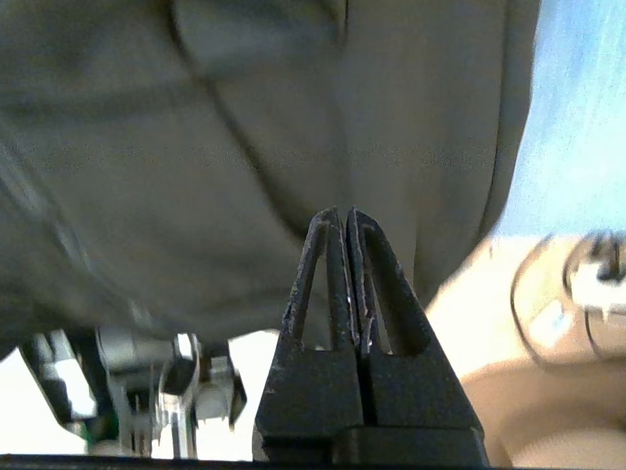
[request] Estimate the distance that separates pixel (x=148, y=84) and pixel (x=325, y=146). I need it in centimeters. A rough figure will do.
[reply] 8
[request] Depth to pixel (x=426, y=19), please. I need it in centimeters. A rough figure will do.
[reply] 16
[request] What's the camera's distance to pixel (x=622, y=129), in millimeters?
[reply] 197
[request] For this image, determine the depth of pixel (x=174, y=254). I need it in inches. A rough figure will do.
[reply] 9
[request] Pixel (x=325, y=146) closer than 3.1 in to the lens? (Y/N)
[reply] N
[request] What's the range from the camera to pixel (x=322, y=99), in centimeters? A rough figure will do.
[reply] 18
